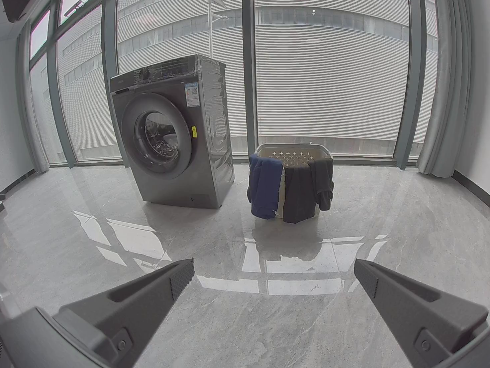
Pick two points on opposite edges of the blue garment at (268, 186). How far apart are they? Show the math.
Physical size ~ 14.1 cm
Edge pixels: (249, 185), (279, 188)
Apparent size = sqrt((279 - 249)**2 + (188 - 185)**2) = 30 px
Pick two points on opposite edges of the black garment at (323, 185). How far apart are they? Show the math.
Physical size ~ 22.7 cm
Edge pixels: (319, 159), (327, 209)
Apparent size = sqrt((327 - 319)**2 + (209 - 159)**2) = 51 px
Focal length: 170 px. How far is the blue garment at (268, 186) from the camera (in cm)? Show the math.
Distance = focal length * physical size / apparent size = 170 * 14.1 / 30 = 79.9 cm
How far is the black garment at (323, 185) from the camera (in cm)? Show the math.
Distance = focal length * physical size / apparent size = 170 * 22.7 / 51 = 75.7 cm
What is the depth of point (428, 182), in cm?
122.9
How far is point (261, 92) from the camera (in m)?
1.404
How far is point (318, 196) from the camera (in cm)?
75.7
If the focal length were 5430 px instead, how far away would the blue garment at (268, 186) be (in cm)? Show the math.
Distance = focal length * physical size / apparent size = 5430 * 14.1 / 30 = 2552.1 cm
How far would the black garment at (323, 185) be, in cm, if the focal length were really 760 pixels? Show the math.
Distance = focal length * physical size / apparent size = 760 * 22.7 / 51 = 338.3 cm
